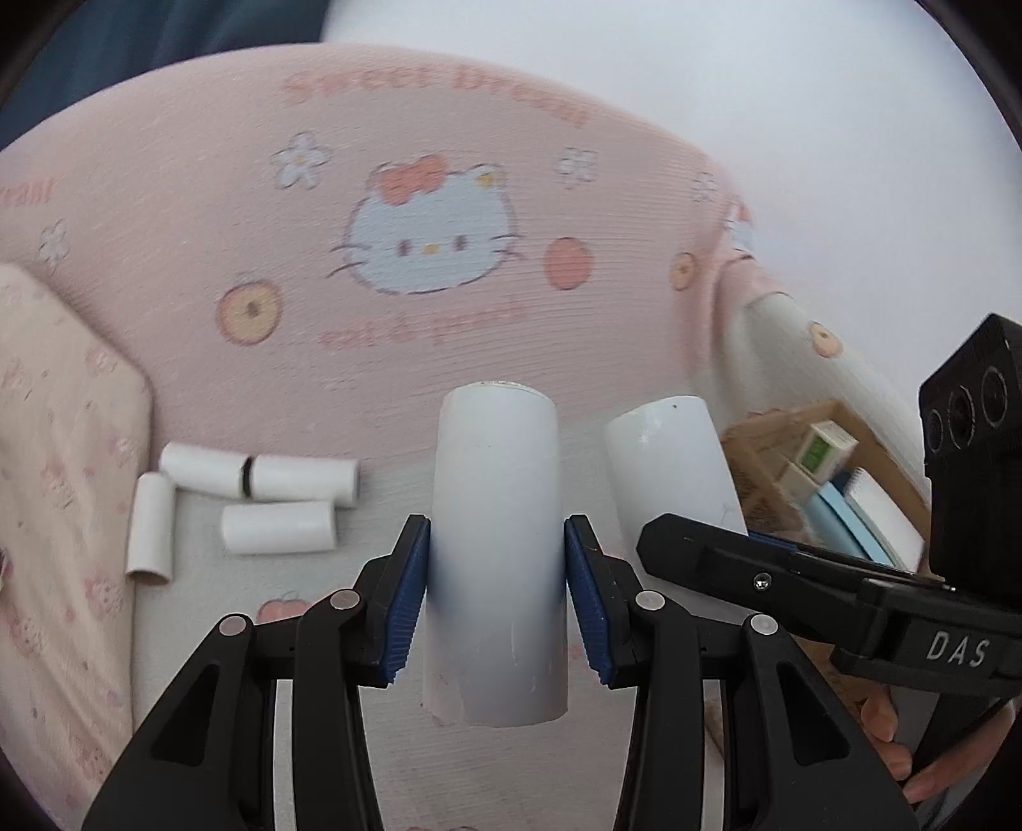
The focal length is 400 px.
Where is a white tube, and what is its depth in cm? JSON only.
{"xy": [497, 557], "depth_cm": 10.3}
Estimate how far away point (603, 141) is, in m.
0.394
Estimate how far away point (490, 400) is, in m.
0.123
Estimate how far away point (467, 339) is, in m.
0.422
